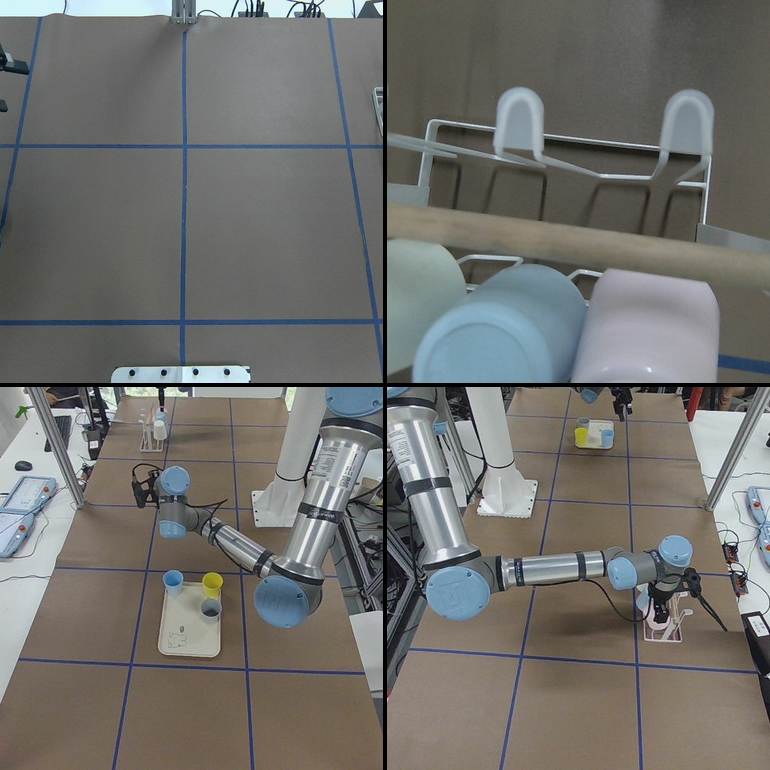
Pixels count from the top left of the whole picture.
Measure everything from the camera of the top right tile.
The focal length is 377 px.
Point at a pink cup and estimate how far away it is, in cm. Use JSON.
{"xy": [646, 335], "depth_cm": 15.8}
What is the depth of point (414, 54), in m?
0.32
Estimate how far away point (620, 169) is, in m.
0.31
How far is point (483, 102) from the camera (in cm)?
31.7
